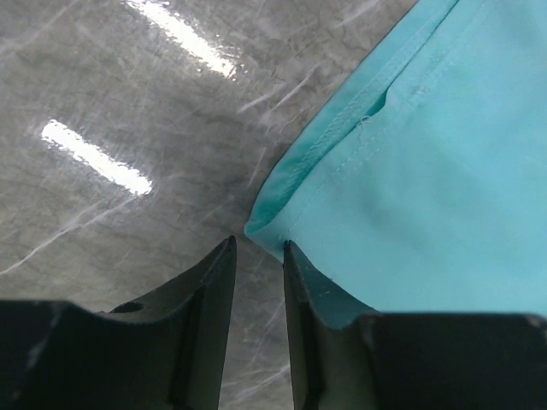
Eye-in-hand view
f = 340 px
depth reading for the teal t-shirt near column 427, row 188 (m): 0.177
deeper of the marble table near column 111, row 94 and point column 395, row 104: point column 395, row 104
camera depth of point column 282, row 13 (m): 0.137
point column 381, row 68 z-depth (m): 0.152
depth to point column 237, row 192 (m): 0.155
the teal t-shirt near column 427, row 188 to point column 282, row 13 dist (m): 0.113
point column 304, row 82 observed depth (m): 0.147
